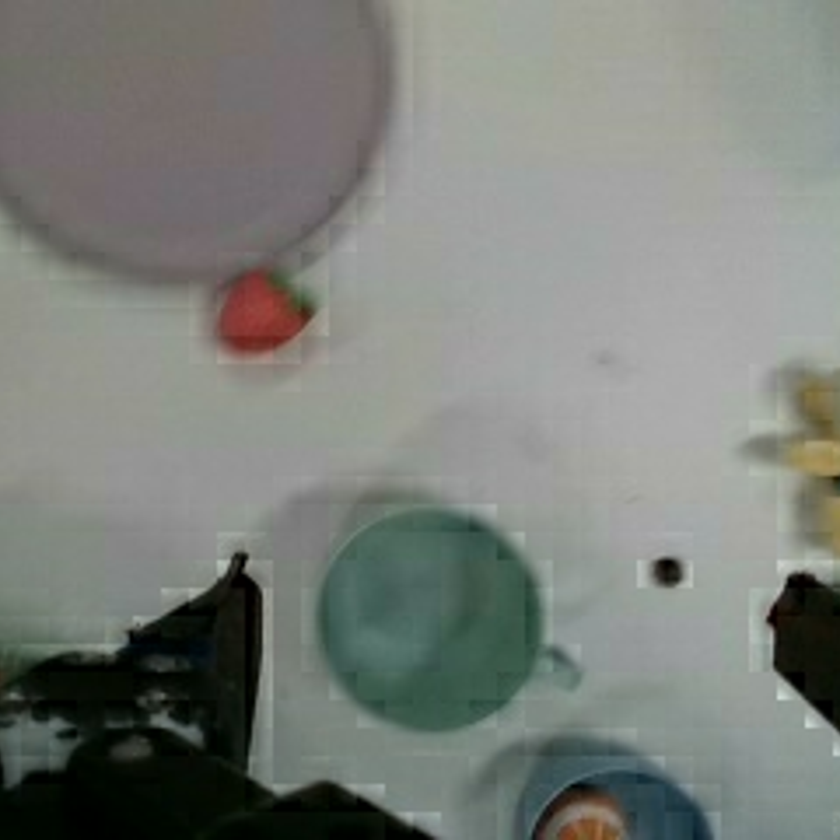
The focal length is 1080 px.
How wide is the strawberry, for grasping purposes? 4 centimeters
